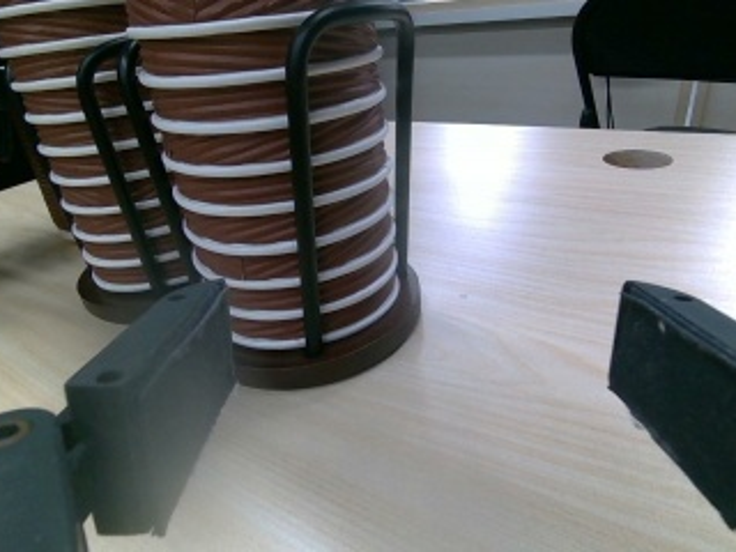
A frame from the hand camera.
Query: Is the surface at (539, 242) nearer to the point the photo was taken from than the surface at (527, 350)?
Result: nope
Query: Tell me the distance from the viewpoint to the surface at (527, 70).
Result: 1.476 m
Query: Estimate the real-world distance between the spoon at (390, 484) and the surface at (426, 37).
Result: not visible
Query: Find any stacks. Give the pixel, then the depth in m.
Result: (272, 173), 0.164 m
